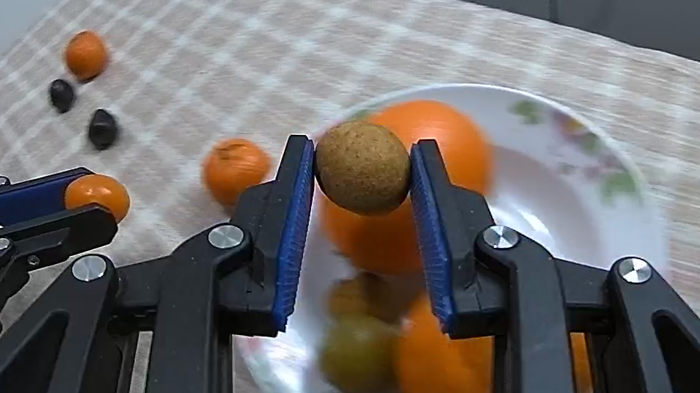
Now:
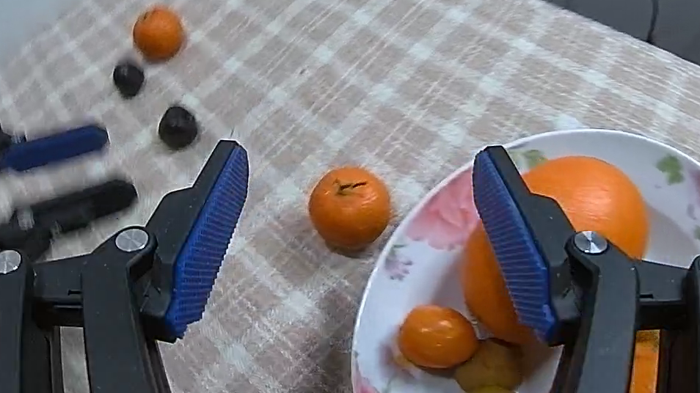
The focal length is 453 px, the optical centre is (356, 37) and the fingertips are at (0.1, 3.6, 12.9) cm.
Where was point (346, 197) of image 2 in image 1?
[228, 161]
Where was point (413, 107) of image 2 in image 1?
[296, 91]
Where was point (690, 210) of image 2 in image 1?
[552, 148]
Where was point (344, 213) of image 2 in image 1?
[227, 174]
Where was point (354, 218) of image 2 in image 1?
[235, 178]
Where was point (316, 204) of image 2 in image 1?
[207, 172]
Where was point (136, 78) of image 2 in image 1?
[67, 93]
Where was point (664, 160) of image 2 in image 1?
[518, 105]
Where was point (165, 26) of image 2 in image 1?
[90, 47]
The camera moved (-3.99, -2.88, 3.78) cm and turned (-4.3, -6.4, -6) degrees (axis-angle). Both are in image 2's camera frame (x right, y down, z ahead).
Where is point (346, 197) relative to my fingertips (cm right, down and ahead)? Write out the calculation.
In image 1: (228, 161)
Lens distortion: small
Without the rotation = (228, 161) rotated by (4.3, 6.4, 6) degrees = (273, 112)
Parallax in y = 112 - 197 = -85 px
Pixels from centre = 112 - 37 = 75 px
Depth = (focal length × move down - pixels from centre × move ahead) / parallax = (453 × (-2.88) - 75 × 3.78) / (-85) = (-1304.64 - 283.5) / (-85) = -1588.14 / (-85) = 18.7 cm
Right of the camera ≈ -0.4 cm
Down from the camera ≈ 6.9 cm
Offset = (right, down, depth) - fingertips = (-0.4, 6.9, 18.7) - (0.1, 3.6, 12.9) = (-0.5, 3.3, 5.8) cm
If I closed now, would that point be between the fingertips? no
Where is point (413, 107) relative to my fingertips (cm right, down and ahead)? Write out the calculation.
In image 1: (296, 91)
Lens distortion: small
Without the rotation = (296, 91) rotated by (4.3, 6.4, 6) degrees = (344, 53)
Parallax in x = 344 - 413 = -69 px
Pixels from centre = 344 - 356 = -12 px
Depth = (focal length × move right - pixels from centre × move ahead) / parallax = (453 × (-3.99) - (-12) × 3.78) / (-69) = (-1807.47 - (-45.36)) / (-69) = -1762.11 / (-69) = 25.5 cm
Right of the camera = (x - centre x) × depth / focal length = (413 - 356) × 25.5 / 453 = 3.2 cm
Down from the camera = (y - centre y) × depth / focal length = (107 - 37) × 25.5 / 453 = 3.9 cm
Offset = (right, down, depth) - fingertips = (3.2, 3.9, 25.5) - (0.1, 3.6, 12.9) = (3.1, 0.3, 12.6) cm
If I closed now, would that point be between the fingertips? no
